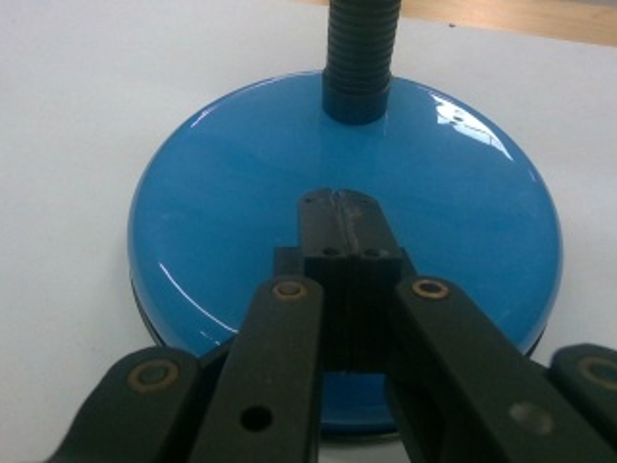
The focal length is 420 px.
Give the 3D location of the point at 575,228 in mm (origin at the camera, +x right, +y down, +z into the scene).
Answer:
(101, -1, 158)

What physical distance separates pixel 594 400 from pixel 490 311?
60mm

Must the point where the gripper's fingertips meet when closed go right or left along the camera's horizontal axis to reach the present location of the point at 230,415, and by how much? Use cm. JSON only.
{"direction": "left", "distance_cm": 1.7}

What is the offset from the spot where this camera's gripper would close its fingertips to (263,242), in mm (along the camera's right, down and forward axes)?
(-21, -5, 10)

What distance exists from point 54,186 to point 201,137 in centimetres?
6.7

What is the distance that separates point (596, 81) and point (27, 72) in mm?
298

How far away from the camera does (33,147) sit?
0.590 ft

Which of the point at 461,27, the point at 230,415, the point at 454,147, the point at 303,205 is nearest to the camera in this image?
the point at 230,415

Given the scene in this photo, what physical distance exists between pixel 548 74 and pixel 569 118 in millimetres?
38

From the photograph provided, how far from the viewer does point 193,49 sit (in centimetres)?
23.1

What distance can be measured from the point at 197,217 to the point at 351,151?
0.189 ft

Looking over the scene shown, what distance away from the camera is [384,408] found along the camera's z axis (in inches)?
4.18

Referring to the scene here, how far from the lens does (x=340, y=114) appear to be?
0.154 m

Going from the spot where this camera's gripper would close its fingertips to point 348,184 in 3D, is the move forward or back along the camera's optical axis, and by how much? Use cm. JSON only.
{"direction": "forward", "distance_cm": 2.4}

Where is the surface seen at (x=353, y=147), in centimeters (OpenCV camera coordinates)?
(1.6, -2.9, 14.7)

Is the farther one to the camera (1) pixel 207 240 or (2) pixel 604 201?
(2) pixel 604 201

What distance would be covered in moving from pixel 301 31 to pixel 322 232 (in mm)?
192

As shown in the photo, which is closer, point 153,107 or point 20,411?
point 20,411

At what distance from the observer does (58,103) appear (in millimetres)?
199

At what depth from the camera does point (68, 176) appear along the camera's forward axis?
0.170 m

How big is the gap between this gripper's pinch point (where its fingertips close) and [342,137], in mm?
57

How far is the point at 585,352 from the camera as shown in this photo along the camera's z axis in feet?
0.200

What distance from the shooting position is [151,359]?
0.061m

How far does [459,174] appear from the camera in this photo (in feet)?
0.461

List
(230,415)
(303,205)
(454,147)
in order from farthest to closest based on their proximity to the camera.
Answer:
(454,147), (303,205), (230,415)

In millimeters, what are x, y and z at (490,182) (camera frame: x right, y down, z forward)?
(60, -16, 139)
